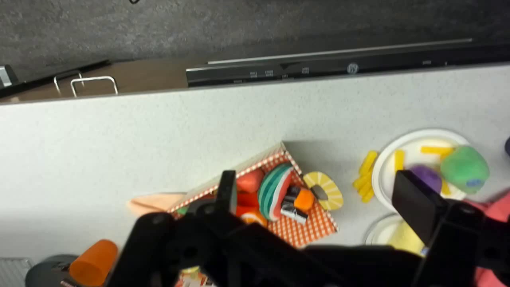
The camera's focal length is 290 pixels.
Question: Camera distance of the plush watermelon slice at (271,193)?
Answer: Roughly 530 mm.

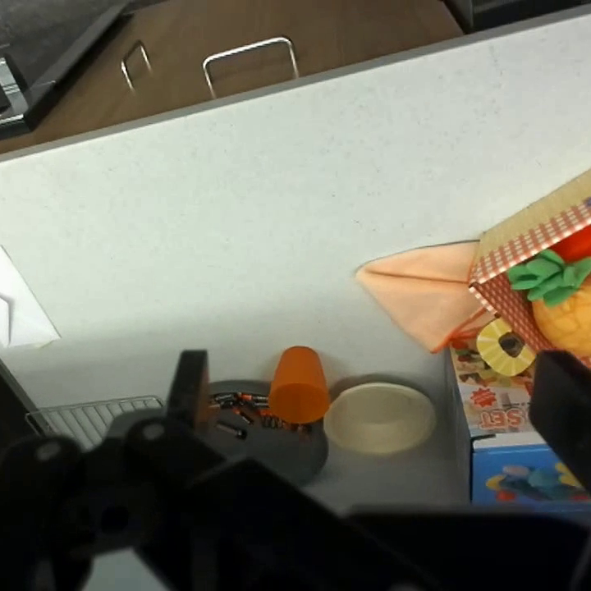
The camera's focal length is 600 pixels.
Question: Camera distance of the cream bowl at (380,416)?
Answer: Roughly 875 mm.

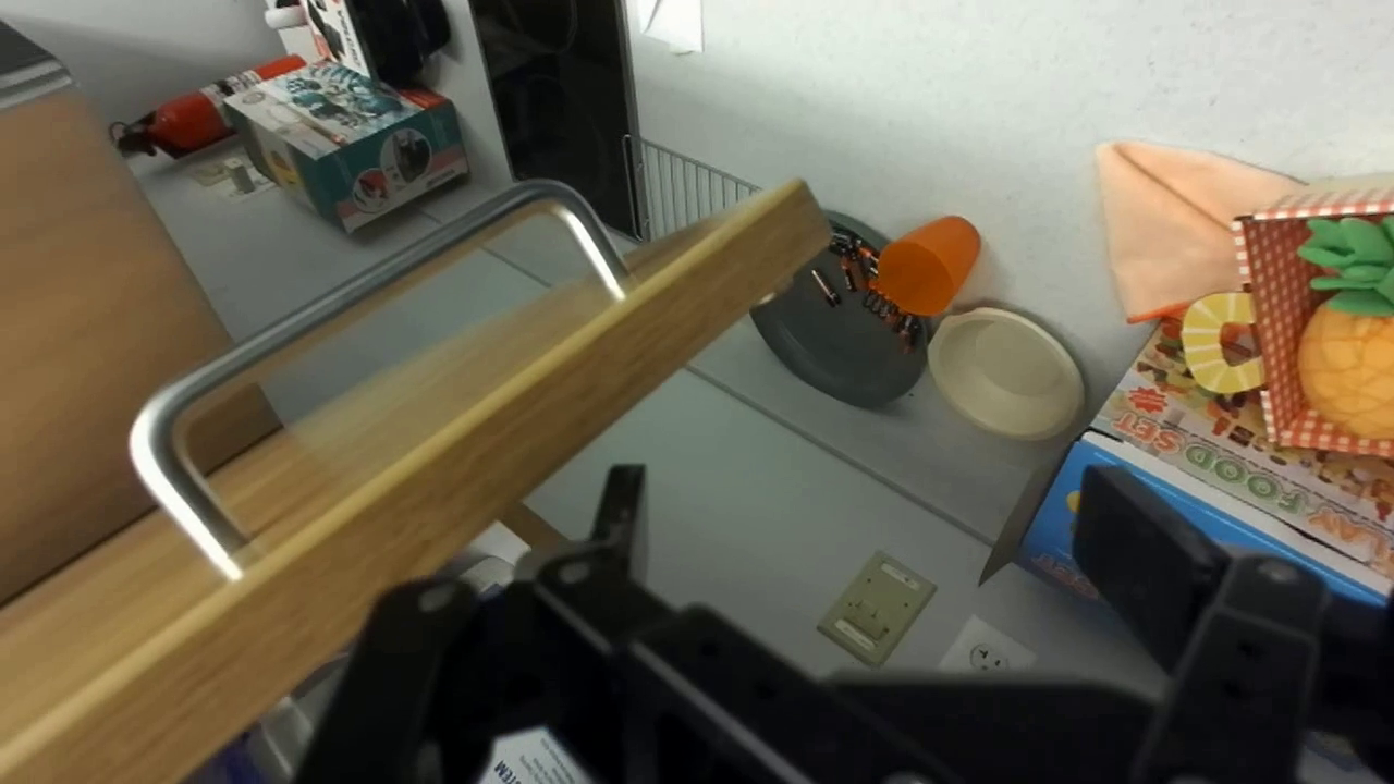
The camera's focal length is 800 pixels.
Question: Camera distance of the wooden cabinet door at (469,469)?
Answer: Roughly 151 mm.

